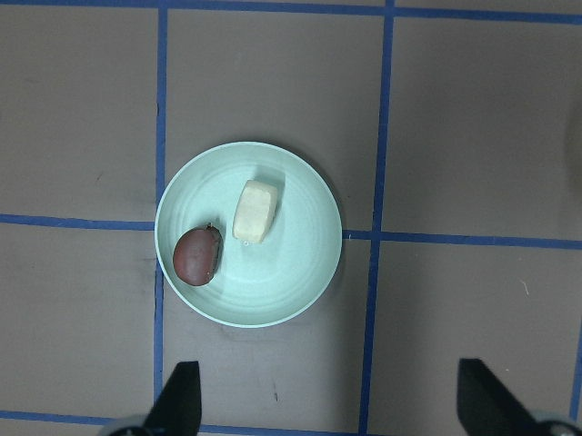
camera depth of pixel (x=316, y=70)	17.8 in
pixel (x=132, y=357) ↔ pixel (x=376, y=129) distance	15.1 in
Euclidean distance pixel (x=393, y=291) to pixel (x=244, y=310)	6.7 in
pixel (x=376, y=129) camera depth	18.0 in
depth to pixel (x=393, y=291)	18.8 in
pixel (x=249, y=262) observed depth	18.6 in
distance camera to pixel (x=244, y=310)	18.6 in
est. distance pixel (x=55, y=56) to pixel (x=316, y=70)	11.3 in
